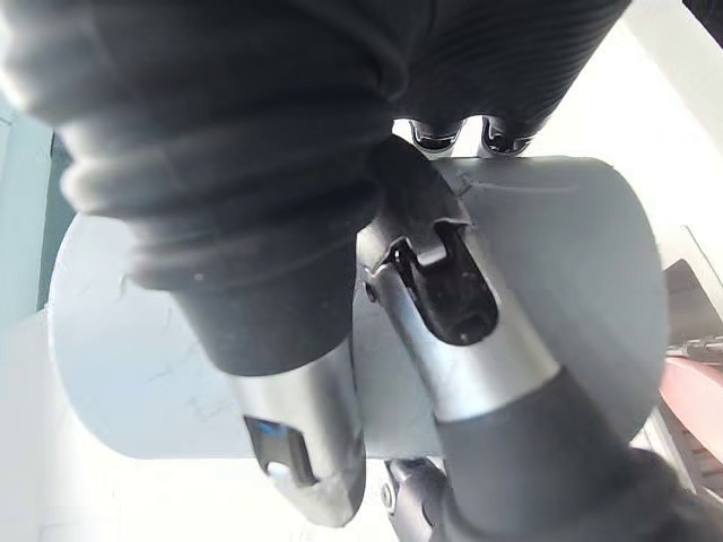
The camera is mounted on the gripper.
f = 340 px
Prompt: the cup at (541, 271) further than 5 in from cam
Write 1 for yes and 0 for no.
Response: 0

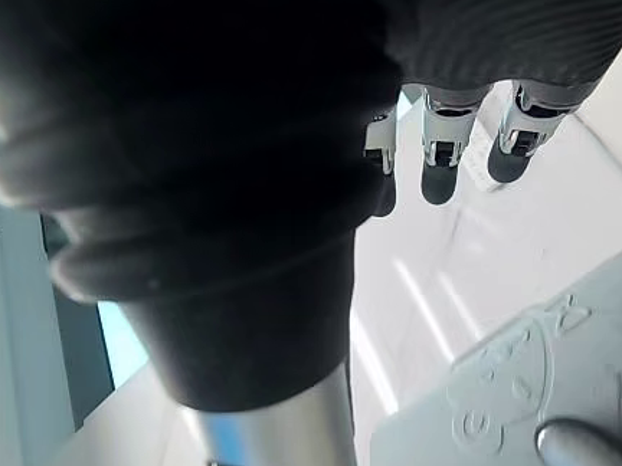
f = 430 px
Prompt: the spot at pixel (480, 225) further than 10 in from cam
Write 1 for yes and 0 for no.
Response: 1

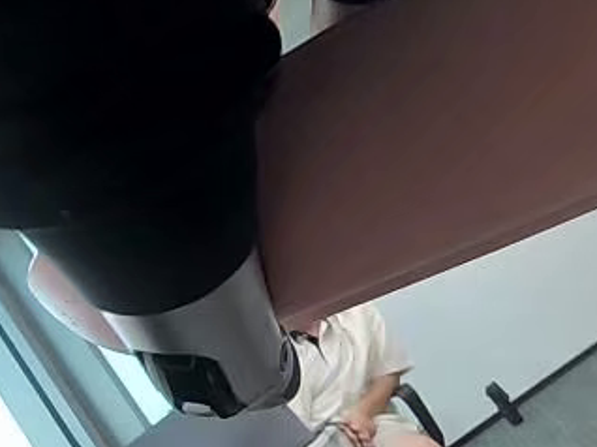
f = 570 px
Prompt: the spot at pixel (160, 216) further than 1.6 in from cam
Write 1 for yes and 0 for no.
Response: 1

